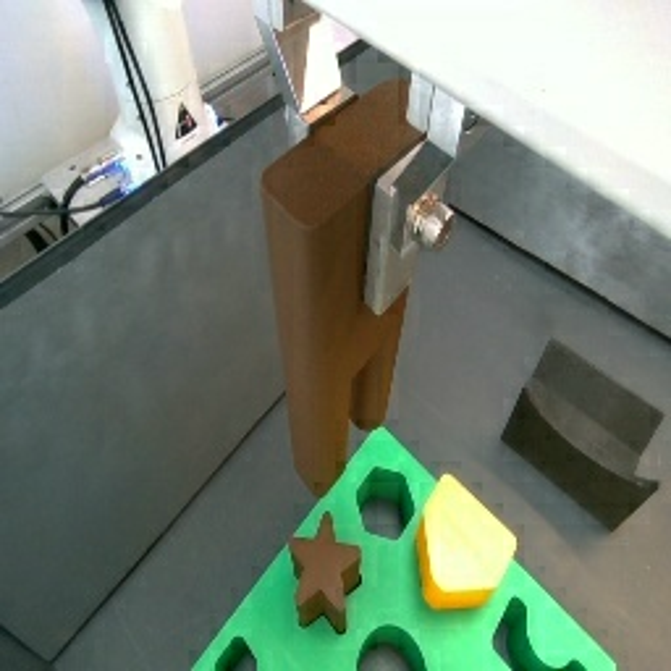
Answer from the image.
**what depth is the yellow block near (467, 546) at
I need it in centimetres.**
29.5

**From the camera, how far is the green board near (263, 625)? I need it in centimetres.**
32.1

**Estimate the real-world distance between the green board near (263, 625) and the yellow block near (467, 546). I need it in centimetres.**
16.4

**Can you measure the dark star-shaped peg near (326, 572) to the point at (515, 208)? I need it in centimetres.**
48.2

